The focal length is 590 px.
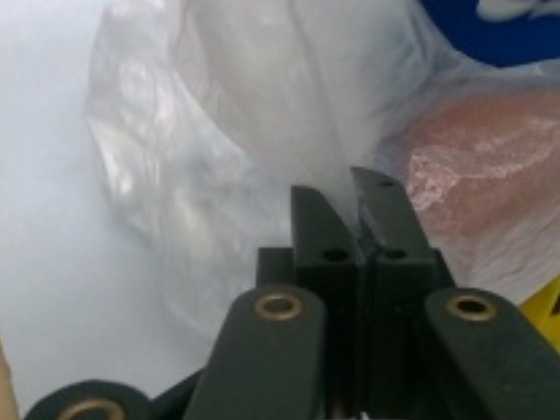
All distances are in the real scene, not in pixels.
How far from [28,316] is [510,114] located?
0.182 meters

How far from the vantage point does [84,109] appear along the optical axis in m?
0.295

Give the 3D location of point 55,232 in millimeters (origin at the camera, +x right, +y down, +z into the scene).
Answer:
(-93, 10, 247)

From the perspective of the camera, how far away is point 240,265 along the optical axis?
0.751ft

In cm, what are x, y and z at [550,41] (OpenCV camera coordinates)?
(6.8, -4.2, 14.6)

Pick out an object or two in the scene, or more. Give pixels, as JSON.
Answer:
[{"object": "thin film", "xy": [324, 111]}]

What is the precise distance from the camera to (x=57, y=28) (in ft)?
1.090

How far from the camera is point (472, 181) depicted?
0.452 feet

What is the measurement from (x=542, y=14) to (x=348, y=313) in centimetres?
9.8

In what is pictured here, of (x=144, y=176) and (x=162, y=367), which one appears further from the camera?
(x=144, y=176)

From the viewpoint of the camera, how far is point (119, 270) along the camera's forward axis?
0.238 m

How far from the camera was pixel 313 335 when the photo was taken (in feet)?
0.234

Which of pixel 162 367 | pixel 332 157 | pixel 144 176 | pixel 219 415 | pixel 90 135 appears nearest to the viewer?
pixel 219 415

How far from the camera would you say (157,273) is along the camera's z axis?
23.8 cm

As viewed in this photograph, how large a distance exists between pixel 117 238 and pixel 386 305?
18.3 centimetres

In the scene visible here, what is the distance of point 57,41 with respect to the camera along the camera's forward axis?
0.324 m

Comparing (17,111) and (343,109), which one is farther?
(17,111)

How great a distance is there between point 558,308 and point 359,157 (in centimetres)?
13.0
